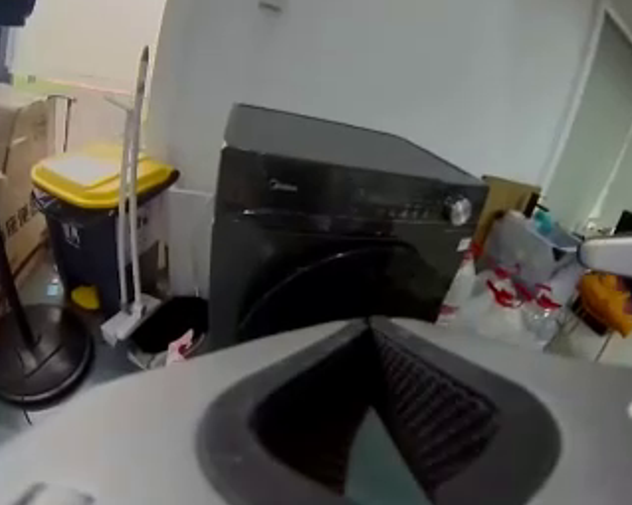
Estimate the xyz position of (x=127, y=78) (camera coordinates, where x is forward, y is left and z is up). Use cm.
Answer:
(107.2, 85.7, 70.8)

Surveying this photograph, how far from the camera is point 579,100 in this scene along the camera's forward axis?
4.455ft

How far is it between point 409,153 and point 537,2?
55.82 inches

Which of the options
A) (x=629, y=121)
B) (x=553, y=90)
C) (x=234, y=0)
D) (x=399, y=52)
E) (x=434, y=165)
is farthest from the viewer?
(x=629, y=121)

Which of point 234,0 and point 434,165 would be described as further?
point 234,0

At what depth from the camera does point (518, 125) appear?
138.3 centimetres

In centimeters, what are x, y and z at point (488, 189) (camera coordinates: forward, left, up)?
(61.1, -39.9, 13.4)

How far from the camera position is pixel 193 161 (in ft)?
3.65

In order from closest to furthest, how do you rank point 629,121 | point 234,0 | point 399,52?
1. point 234,0
2. point 399,52
3. point 629,121

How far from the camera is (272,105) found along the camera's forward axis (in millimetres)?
1062

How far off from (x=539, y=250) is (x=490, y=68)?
3.351 feet

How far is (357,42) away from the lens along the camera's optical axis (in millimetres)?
975

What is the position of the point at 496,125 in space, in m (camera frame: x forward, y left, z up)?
(1.344, -0.988, 0.664)

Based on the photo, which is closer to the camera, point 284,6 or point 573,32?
point 284,6

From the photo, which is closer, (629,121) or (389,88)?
(389,88)

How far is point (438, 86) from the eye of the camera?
3.763 ft

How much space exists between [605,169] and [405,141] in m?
2.96

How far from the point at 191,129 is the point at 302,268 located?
809 mm

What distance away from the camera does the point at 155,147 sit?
1048 millimetres

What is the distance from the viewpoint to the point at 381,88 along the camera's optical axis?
110.5 centimetres

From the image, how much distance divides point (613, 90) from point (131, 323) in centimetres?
362.9

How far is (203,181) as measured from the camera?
1.17 m

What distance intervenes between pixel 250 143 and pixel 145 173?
663 mm
